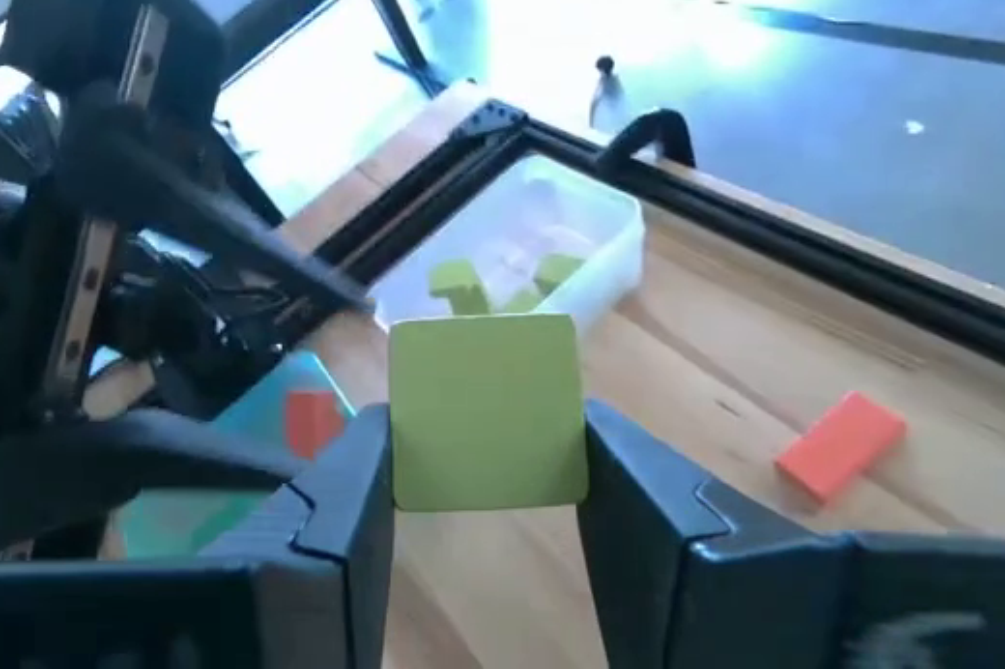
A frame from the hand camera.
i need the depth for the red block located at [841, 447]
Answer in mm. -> It's roughly 332 mm from the lens.
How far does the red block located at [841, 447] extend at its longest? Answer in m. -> Roughly 0.07 m.
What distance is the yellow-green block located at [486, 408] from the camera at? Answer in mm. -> 98 mm or so.
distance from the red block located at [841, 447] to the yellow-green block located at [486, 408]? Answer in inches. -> It's about 13 in.
